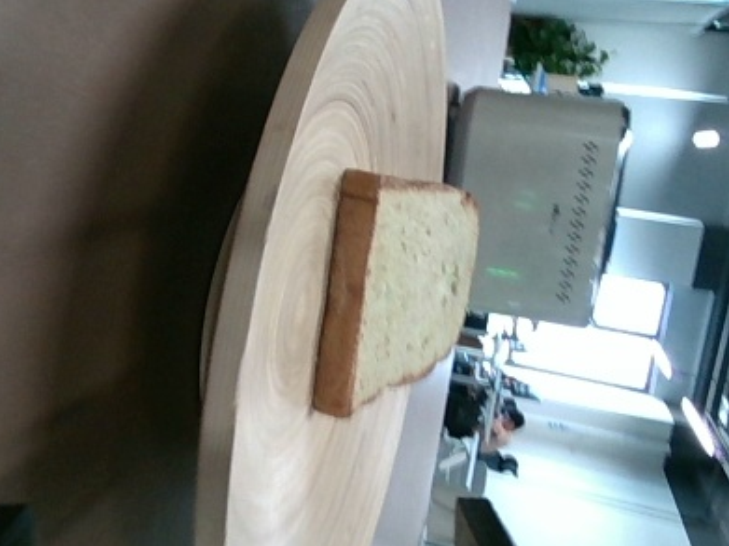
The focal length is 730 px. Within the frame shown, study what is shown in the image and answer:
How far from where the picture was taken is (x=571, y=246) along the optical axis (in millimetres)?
779

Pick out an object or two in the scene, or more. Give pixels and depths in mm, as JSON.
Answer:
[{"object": "bread", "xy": [401, 291], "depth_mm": 311}, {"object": "plate", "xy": [301, 403], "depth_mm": 284}]

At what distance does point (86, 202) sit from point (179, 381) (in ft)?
0.27

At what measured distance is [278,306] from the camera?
0.765 feet

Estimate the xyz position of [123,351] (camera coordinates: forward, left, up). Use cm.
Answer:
(18.9, 6.5, -2.1)

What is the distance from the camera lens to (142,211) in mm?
185

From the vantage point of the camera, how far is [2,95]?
0.420ft

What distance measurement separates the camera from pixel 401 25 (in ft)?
0.95

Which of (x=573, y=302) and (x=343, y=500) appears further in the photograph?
(x=573, y=302)

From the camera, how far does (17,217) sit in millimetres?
138

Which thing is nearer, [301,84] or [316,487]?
[301,84]

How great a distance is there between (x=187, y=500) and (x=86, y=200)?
131 millimetres

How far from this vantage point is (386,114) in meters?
0.32

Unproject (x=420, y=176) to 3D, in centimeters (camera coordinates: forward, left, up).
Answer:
(39.3, -2.9, 5.2)

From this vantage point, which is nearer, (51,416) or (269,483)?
(51,416)

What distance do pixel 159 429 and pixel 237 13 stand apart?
131mm

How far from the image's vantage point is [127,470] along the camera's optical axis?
0.20 meters

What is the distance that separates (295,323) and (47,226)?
123 mm
